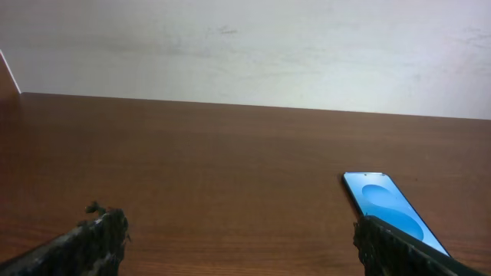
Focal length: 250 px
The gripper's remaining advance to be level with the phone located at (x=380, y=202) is 20.1 cm.
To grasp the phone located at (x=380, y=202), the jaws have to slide right.
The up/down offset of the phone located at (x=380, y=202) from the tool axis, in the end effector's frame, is 15.9 cm down.
